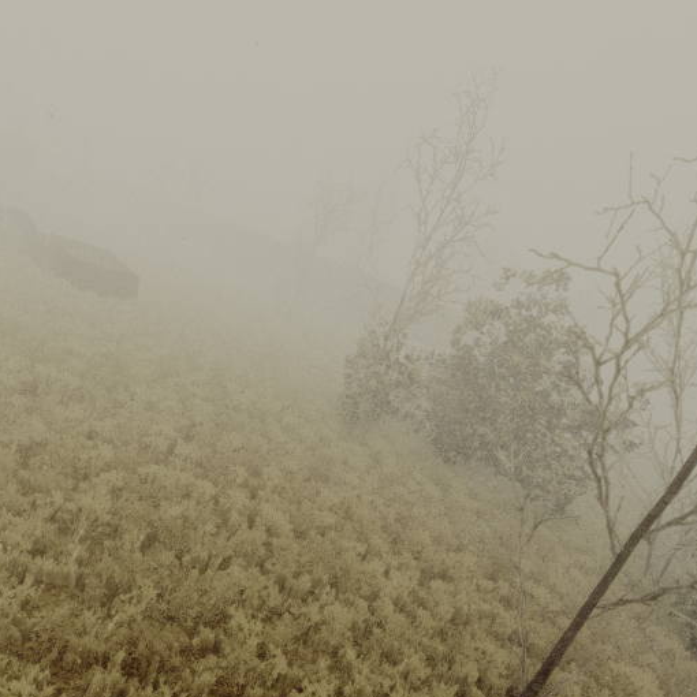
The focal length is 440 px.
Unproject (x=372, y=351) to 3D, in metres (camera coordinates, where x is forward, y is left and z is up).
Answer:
(15.34, -0.80, -0.14)

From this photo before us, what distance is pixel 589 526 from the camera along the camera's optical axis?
14553 millimetres

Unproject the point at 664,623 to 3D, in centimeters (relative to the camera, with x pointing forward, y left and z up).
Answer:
(1045, -729, -638)

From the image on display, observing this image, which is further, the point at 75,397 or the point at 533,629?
the point at 75,397

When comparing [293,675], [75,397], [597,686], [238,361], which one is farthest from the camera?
[238,361]

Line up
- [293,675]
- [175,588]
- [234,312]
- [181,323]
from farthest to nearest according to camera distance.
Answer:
[234,312], [181,323], [175,588], [293,675]

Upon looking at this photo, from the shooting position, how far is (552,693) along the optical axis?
6.45 m

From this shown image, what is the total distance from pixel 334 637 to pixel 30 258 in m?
23.1

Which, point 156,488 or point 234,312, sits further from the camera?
point 234,312

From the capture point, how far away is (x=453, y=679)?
646 cm

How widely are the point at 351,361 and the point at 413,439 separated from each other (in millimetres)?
4072

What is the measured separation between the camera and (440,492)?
1294cm

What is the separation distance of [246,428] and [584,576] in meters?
9.11

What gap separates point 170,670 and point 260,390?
1089 centimetres

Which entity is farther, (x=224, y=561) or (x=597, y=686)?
(x=597, y=686)

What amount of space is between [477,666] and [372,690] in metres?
1.99

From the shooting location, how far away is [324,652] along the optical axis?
244 inches

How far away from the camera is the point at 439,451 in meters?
13.9

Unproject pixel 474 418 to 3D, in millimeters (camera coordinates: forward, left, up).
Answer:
(13999, -3951, -2235)

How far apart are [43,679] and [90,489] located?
3.24 metres

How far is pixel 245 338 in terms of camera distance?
20524mm

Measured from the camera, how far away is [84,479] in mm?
7565
